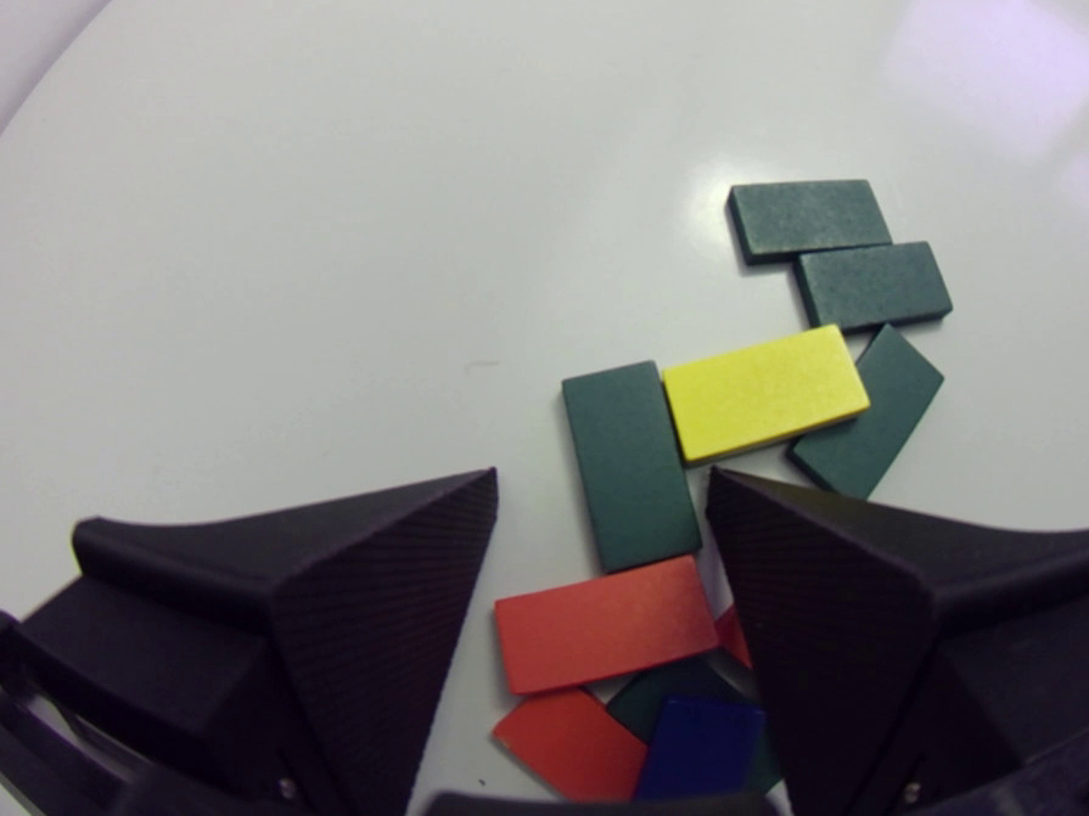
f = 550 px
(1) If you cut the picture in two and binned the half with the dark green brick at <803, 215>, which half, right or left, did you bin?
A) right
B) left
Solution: A
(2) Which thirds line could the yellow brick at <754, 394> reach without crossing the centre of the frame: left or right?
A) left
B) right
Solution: B
